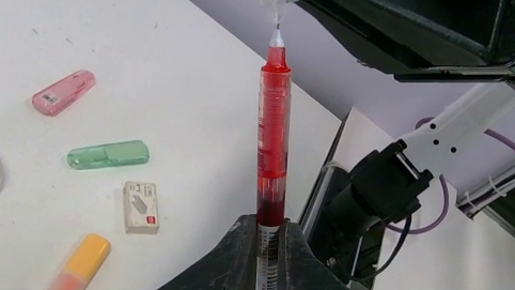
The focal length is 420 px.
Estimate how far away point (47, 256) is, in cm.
36.3
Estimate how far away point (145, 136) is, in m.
0.499
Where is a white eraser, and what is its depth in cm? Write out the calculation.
Pixel: (141, 218)
Opposite edges: (124, 208), (156, 208)
Apparent span = 156 - 124 = 32 px
Actual span: about 3.1 cm
Depth = focal length * actual span / apparent span = 420 * 3.1 / 32 = 40.7 cm
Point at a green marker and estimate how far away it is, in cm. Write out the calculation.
Pixel: (127, 152)
Opposite edges: (67, 159), (149, 151)
Apparent span = sqrt((149 - 67)^2 + (159 - 151)^2) = 82 px
Actual span: about 8.4 cm
Depth = focal length * actual span / apparent span = 420 * 8.4 / 82 = 43.0 cm
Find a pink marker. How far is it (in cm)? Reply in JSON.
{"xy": [51, 101], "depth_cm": 44.2}
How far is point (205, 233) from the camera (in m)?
0.466
